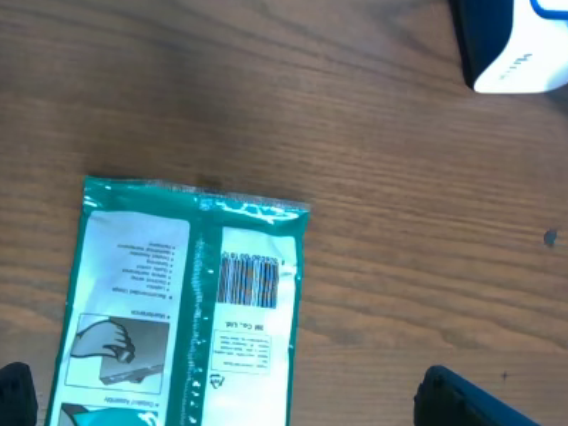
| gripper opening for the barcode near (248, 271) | 3 cm |
